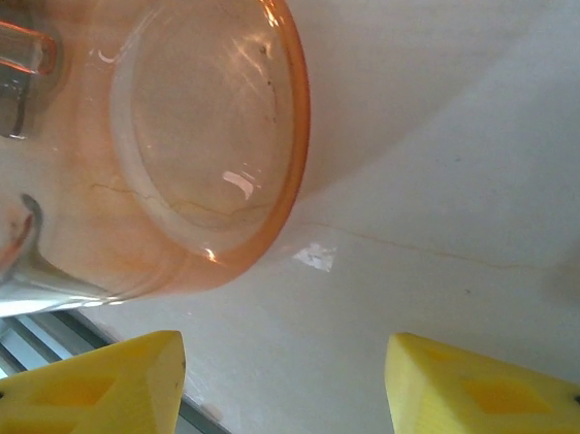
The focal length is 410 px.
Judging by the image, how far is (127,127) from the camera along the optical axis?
5.88 inches

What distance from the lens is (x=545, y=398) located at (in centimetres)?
6.5

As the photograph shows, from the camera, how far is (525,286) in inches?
3.33

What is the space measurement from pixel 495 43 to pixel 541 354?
0.210ft

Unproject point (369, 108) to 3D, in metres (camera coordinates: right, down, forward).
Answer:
(0.019, -0.026, 0.097)

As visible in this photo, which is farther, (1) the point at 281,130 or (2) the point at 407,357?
(1) the point at 281,130

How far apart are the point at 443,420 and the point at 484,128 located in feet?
0.185

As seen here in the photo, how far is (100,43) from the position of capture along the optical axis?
0.492 ft

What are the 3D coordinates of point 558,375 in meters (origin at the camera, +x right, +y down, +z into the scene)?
(0.055, 0.032, 0.084)

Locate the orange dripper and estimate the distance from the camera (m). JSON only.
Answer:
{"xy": [200, 125], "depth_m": 0.129}

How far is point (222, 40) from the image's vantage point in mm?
118

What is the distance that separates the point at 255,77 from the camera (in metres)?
0.113

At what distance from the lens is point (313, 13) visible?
0.101 meters

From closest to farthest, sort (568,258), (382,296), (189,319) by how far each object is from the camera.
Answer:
(568,258) → (382,296) → (189,319)

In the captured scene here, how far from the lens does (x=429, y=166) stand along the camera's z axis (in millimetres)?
91

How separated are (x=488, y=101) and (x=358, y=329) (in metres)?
0.063

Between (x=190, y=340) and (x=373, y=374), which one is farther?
(x=190, y=340)
